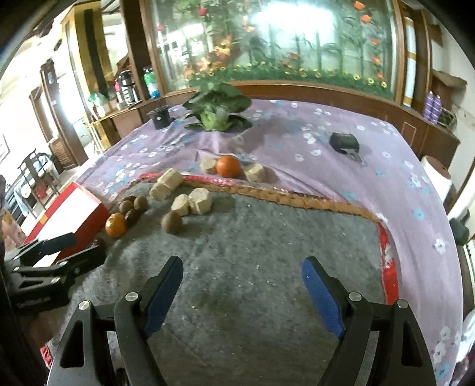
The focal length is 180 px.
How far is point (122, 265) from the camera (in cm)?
17.8
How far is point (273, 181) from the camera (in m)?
0.242
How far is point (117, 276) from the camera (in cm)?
16.8
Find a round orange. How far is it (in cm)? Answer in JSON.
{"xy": [228, 165], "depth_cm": 24.4}
